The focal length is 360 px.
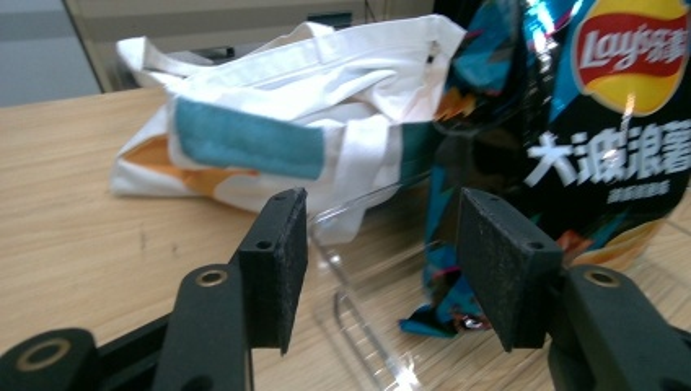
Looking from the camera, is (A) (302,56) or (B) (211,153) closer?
(B) (211,153)

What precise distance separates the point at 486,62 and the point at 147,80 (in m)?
0.271

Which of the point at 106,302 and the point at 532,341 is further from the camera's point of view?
the point at 106,302

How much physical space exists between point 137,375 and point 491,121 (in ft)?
0.522

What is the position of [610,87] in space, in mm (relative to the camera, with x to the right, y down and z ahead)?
(115, -47, 152)

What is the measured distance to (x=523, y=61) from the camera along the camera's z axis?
0.152 meters

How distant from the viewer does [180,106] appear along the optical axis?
204 mm

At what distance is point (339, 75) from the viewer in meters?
0.387

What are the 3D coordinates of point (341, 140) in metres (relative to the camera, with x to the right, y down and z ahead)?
(-0.003, -0.030, 0.195)

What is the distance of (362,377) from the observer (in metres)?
0.205

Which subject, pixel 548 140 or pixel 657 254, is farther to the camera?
pixel 657 254

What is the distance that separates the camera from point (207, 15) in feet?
4.199

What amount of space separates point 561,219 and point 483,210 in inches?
3.69

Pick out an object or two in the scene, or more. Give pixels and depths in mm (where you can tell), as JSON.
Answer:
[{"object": "chip bag", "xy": [589, 147], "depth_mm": 154}, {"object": "tote bag", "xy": [312, 123]}]

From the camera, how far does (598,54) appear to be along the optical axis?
0.493 ft

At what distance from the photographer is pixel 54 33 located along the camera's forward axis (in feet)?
3.517

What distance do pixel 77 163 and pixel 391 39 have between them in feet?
1.115

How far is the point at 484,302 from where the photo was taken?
0.088 meters
